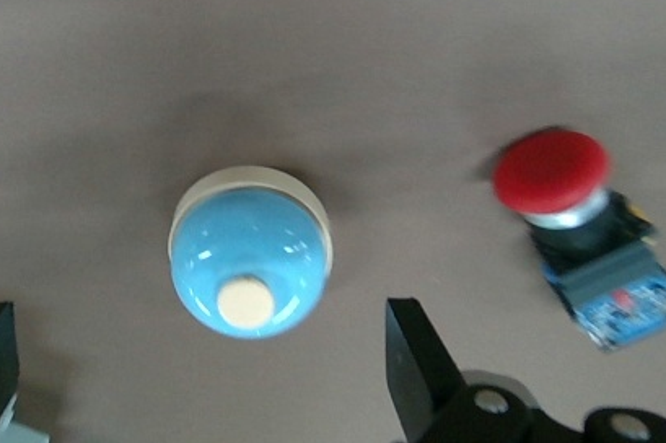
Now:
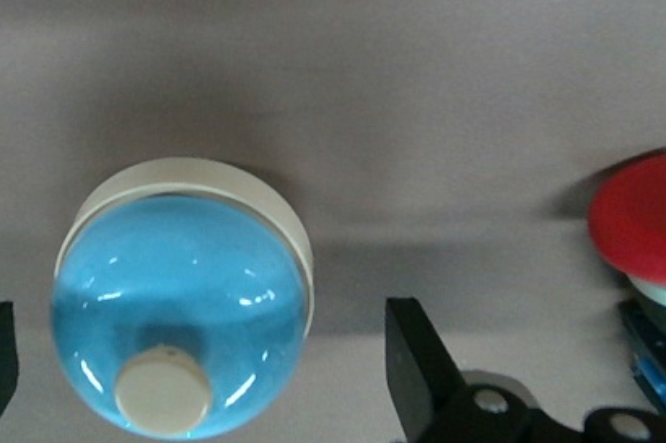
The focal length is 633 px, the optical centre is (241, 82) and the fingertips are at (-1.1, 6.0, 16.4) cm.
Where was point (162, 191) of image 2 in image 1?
[232, 187]
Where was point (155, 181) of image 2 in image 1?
[226, 183]
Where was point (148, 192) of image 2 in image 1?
[223, 190]
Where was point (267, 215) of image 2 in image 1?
[297, 197]
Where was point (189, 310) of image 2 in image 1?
[256, 256]
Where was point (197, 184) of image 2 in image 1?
[254, 182]
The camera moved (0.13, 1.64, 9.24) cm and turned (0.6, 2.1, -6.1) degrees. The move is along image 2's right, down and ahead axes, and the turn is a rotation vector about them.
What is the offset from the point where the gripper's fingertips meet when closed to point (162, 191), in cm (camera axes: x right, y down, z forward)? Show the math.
Match in image 1: (232, 187)
Lens distortion: small
With the camera's turn undone = (232, 187) rotated by (-0.6, -2.1, 6.1) degrees = (197, 191)
Disparity in x = 197 - 162 = 35 px
Pixels from centre = 197 - 241 = -44 px
Depth = (focal length · move right - pixels from centre · move ahead) / disparity = (633 · 0.13 - (-44) · 9.24) / 35 = (82.29 - (-406.56)) / 35 = 488.85 / 35 = 14.0 cm
Right of the camera = (x - centre x) · depth / focal length = (162 - 241) · 14.0 / 633 = -1.7 cm
Down from the camera = (y - centre y) · depth / focal length = (191 - 82) · 14.0 / 633 = 2.4 cm
Offset = (right, down, depth) - fingertips = (-1.7, 2.4, 14.0) - (-1.1, 6.0, 16.4) = (-0.6, -3.6, -2.4) cm
If I closed now, would that point be between the fingertips? no
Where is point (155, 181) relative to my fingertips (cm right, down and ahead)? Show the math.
Match in image 1: (226, 183)
Lens distortion: small
With the camera's turn undone = (226, 183) rotated by (-0.6, -2.1, 6.1) degrees = (192, 187)
Disparity in x = 192 - 155 = 37 px
Pixels from centre = 192 - 241 = -49 px
Depth = (focal length · move right - pixels from centre · move ahead) / disparity = (633 · 0.13 - (-49) · 9.24) / 37 = (82.29 - (-452.76)) / 37 = 535.05 / 37 = 14.5 cm
Right of the camera = (x - centre x) · depth / focal length = (155 - 241) · 14.5 / 633 = -2.0 cm
Down from the camera = (y - centre y) · depth / focal length = (181 - 82) · 14.5 / 633 = 2.3 cm
Offset = (right, down, depth) - fingertips = (-2.0, 2.3, 14.5) - (-1.1, 6.0, 16.4) = (-0.9, -3.7, -1.9) cm
If I closed now, would that point be between the fingertips? no
